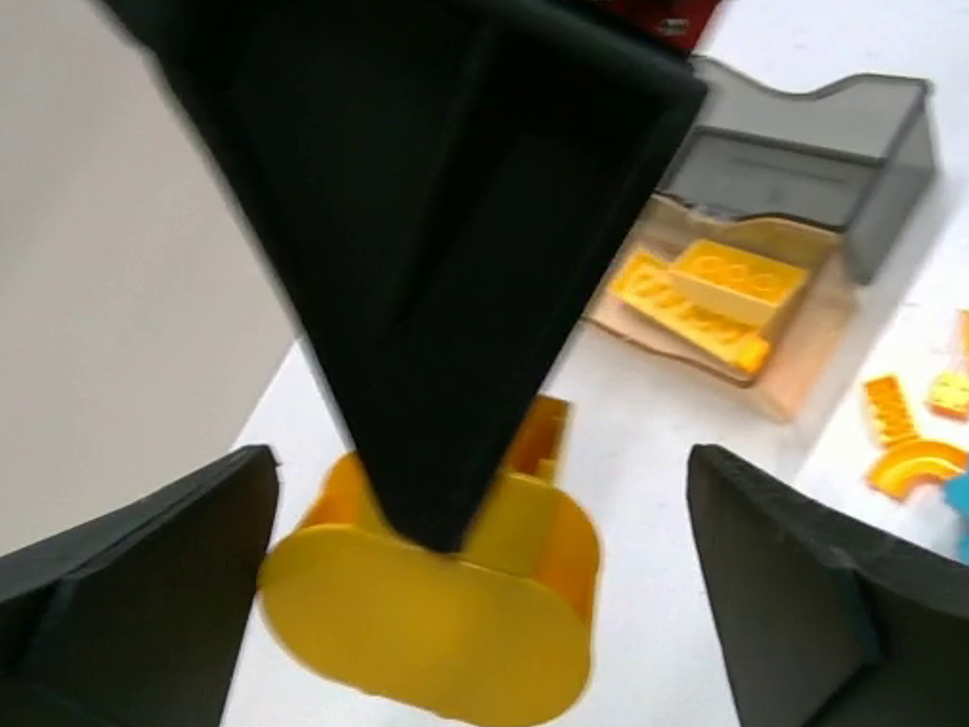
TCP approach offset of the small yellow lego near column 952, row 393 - 4.8 inches
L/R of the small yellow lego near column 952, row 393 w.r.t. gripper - right
